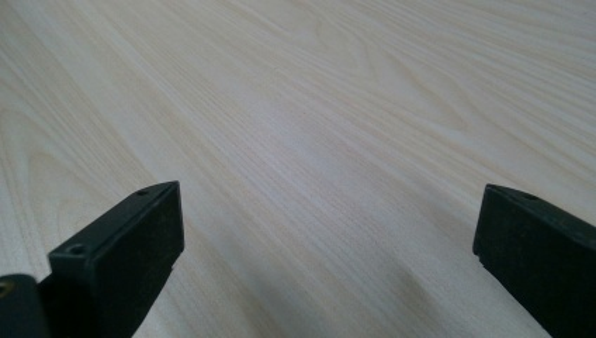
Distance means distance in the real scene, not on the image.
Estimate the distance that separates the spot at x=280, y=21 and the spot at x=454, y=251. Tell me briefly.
approx 17.8 cm
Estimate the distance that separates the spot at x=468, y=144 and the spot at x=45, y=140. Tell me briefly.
approx 21.9 cm
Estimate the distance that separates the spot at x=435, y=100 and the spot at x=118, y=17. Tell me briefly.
approx 22.2 cm
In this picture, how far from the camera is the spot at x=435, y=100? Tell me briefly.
Around 16.9 cm.
